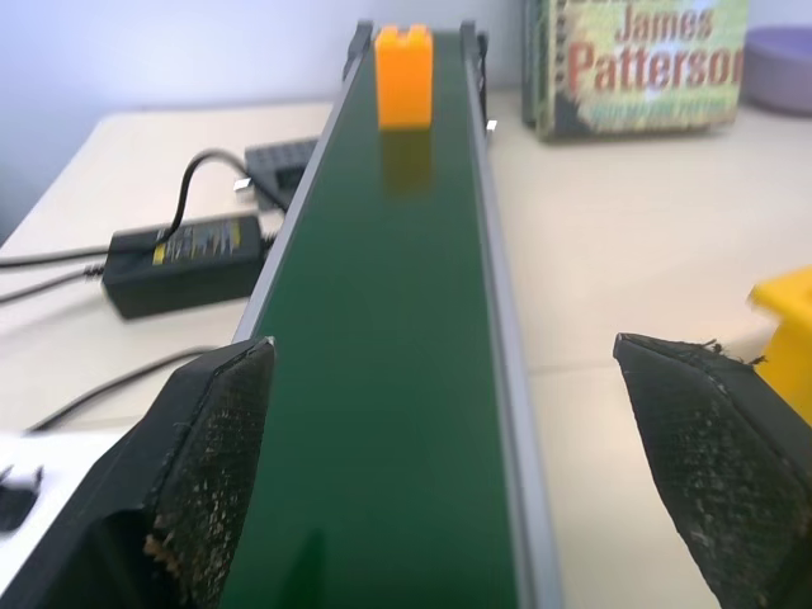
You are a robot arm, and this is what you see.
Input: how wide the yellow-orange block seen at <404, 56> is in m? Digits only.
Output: 0.033
